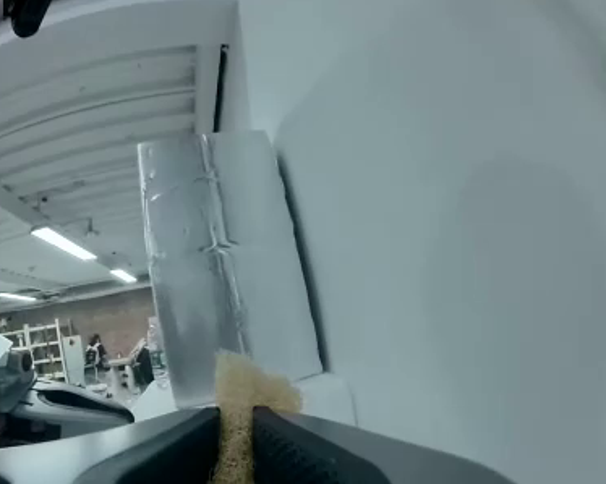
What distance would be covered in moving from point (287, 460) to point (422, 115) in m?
0.366

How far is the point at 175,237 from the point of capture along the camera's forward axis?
1.610 ft

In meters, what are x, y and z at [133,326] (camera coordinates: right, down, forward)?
(-3.541, 1.721, 4.135)

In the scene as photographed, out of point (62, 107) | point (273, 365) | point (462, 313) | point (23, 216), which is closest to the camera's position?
point (462, 313)

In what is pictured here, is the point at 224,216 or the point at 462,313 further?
the point at 224,216

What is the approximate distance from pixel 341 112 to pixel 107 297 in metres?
5.803

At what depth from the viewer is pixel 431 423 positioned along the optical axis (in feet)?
0.944

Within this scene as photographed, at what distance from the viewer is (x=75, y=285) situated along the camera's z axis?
372.6cm

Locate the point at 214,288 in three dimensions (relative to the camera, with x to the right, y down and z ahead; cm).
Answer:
(-18.6, 9.8, 49.1)

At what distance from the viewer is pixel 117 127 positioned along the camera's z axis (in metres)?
1.334

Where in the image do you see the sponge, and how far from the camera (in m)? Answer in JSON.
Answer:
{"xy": [240, 479], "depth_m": 0.074}

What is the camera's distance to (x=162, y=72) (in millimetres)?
1164

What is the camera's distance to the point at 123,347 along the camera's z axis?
3873 mm

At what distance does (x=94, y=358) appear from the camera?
3440 millimetres

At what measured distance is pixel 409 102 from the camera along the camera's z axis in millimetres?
314

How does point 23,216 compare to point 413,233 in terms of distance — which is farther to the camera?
point 23,216

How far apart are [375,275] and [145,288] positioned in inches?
216.82

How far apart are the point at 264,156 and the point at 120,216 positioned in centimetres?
255.9
